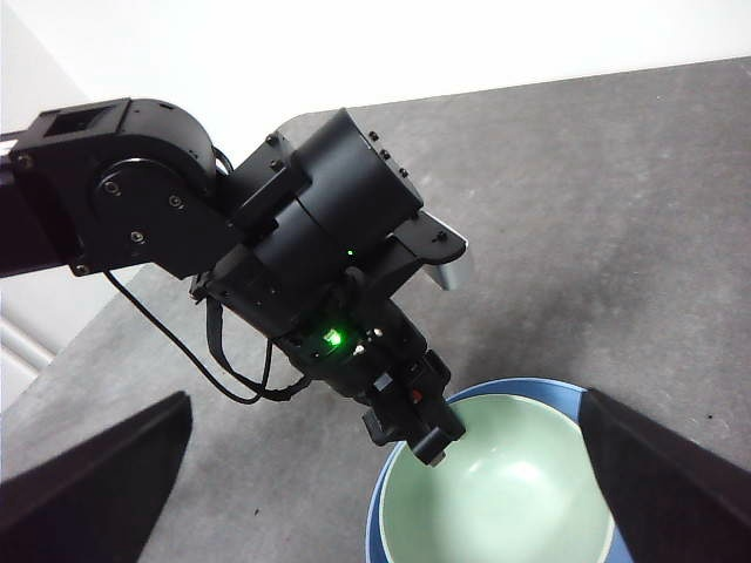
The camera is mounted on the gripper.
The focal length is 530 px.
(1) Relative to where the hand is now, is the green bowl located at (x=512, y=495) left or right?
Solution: Right.
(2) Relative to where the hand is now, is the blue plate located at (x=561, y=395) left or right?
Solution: Right.
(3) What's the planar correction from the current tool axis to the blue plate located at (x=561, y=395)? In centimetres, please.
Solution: Move the gripper 12.5 centimetres right and 14.1 centimetres down.
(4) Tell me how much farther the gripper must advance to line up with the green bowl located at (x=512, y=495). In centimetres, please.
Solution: 16.5 centimetres more.
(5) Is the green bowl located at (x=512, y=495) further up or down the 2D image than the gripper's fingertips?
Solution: The green bowl located at (x=512, y=495) is further down in the 2D image.
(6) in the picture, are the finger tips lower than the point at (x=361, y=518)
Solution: No.
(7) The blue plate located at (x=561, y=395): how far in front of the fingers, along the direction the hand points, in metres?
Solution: Looks like 0.217 metres.
